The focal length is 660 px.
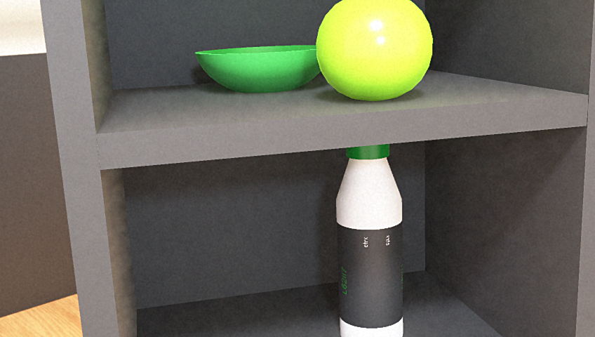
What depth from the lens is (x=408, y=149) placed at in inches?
22.64

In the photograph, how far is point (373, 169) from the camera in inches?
17.62

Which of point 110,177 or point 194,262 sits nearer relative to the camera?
point 110,177

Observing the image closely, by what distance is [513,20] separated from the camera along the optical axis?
0.423 m

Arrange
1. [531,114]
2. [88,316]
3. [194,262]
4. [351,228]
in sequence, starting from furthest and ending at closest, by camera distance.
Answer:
[194,262]
[351,228]
[531,114]
[88,316]

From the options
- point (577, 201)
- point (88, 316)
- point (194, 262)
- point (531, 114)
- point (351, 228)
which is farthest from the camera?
point (194, 262)

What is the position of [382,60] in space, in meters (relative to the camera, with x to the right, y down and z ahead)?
(0.044, -0.056, 0.340)

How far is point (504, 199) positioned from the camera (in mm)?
454

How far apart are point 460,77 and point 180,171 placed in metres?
0.231

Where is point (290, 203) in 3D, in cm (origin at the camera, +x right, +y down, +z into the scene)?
(-0.6, 3.0, 56.0)

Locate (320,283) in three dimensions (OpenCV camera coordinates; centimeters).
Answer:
(2.0, 10.2, 58.3)

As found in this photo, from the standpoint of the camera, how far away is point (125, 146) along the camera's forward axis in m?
0.307

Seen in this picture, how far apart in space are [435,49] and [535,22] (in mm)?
143

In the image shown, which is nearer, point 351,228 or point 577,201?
point 577,201

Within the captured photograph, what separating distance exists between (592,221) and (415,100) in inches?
4.87

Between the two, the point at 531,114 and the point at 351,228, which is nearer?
the point at 531,114

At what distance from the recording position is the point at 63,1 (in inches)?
11.32

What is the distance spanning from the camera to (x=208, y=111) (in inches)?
14.14

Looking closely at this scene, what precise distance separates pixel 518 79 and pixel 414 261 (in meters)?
0.229

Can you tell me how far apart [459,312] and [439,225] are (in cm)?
7.9

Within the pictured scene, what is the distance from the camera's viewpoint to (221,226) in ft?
1.807

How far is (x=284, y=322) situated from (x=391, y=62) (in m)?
0.252

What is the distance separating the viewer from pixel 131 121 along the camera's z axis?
1.109 feet
